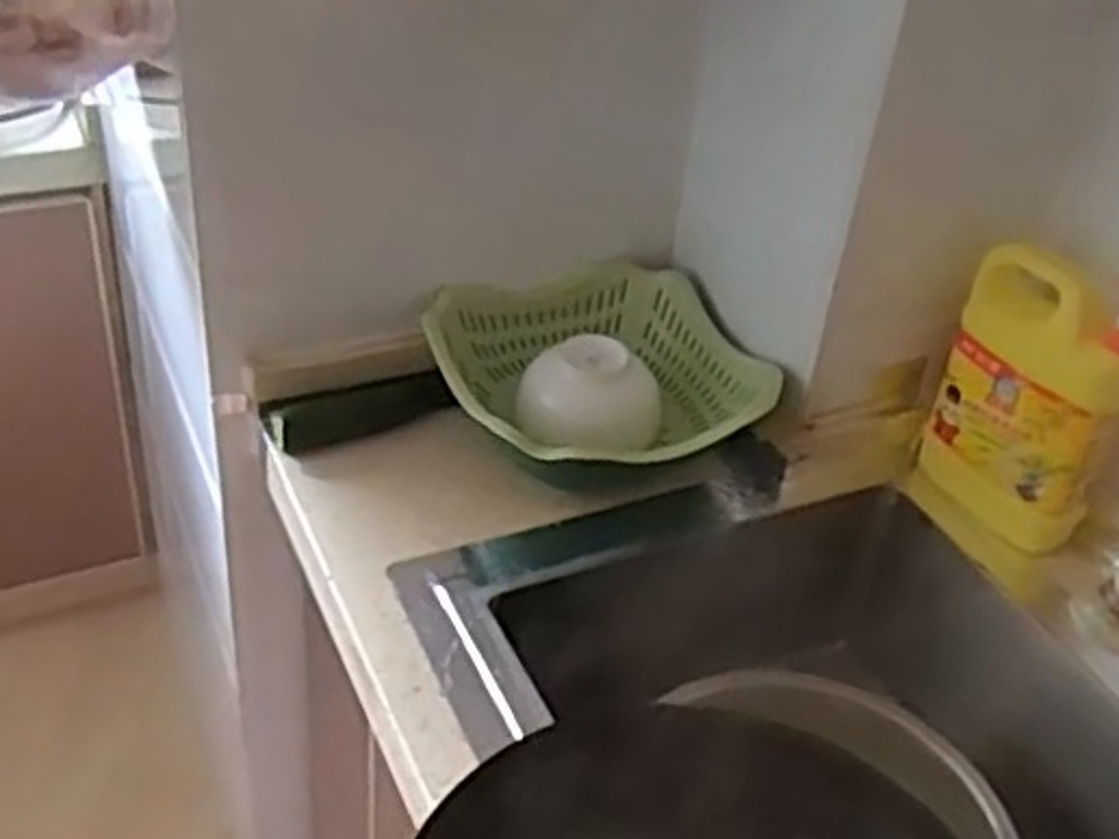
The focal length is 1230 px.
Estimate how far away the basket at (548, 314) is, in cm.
103.3
